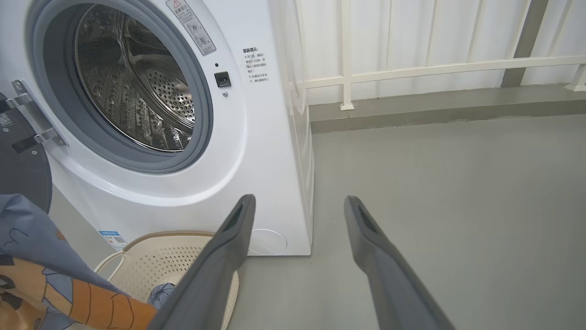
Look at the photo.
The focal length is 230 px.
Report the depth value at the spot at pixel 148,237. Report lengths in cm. ~53.9 cm
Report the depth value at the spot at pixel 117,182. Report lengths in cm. ~49.4 cm
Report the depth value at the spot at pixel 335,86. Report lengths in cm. ~111.4 cm
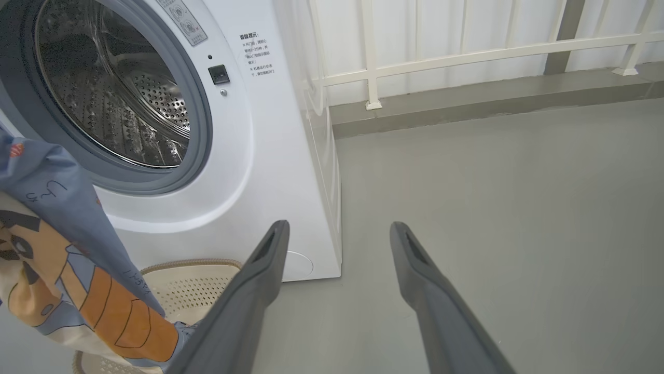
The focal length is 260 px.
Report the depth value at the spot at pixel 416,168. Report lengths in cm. ~82.8 cm
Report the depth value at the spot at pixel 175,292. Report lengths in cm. ~54.0 cm
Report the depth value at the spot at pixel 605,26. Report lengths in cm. ~88.2 cm
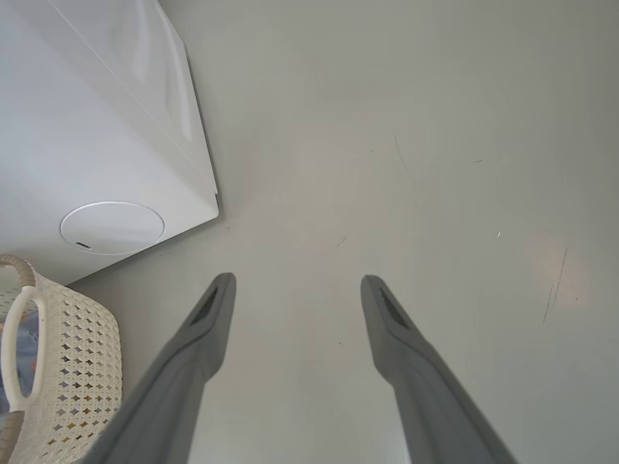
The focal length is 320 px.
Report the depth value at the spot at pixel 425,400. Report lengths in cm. ~6.7 cm
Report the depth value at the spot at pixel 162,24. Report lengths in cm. ~47.8 cm
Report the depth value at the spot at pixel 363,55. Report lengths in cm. ~45.8 cm
